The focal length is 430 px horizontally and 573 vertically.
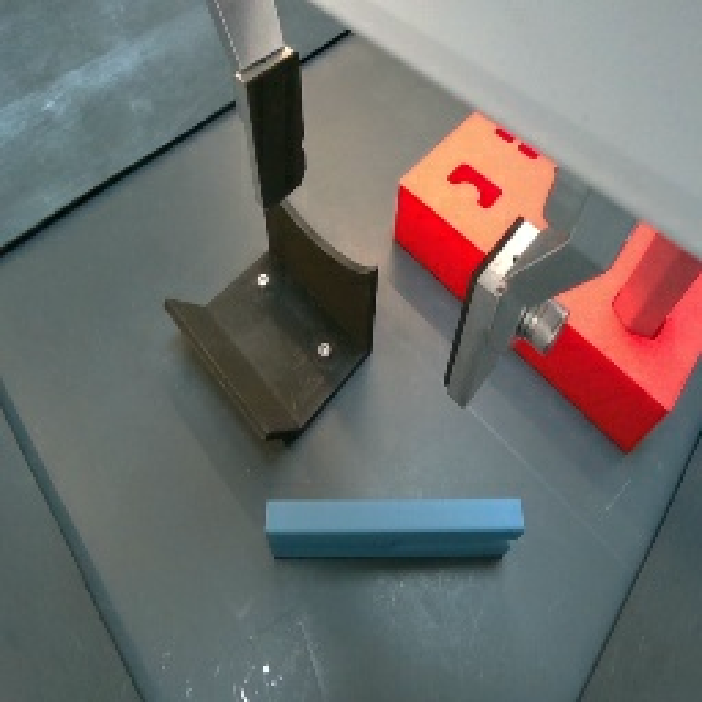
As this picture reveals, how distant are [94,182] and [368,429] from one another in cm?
32.9

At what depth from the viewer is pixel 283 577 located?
271 millimetres

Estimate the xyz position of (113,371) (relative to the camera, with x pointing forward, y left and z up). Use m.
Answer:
(0.336, 0.181, -0.012)

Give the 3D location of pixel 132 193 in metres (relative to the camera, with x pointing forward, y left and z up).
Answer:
(0.426, 0.210, 0.119)

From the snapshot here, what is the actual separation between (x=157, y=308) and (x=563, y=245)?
0.340m

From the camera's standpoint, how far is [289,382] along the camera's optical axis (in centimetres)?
32.4

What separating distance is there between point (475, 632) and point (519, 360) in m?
0.161

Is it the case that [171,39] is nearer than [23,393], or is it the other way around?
[23,393]

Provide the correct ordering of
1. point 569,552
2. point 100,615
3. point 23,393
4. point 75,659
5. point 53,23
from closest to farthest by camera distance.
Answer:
point 75,659 → point 100,615 → point 569,552 → point 23,393 → point 53,23

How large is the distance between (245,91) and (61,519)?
26.2 centimetres

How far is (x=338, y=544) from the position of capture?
0.841ft

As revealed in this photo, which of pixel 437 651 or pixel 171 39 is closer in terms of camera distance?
pixel 437 651

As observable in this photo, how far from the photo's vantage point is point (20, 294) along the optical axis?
369mm

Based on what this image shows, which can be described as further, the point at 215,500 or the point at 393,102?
the point at 393,102

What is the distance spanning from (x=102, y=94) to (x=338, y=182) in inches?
9.54

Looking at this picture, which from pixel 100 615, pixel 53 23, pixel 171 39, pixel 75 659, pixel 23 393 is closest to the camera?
pixel 75 659

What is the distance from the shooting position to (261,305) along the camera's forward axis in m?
0.356

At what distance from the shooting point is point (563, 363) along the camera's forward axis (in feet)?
1.031

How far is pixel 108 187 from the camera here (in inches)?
16.90

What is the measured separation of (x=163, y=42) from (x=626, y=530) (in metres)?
0.532

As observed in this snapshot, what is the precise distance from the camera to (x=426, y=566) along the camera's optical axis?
0.274 m

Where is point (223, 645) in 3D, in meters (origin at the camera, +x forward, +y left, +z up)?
(0.254, 0.071, -0.132)

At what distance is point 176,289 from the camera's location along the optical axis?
0.373m
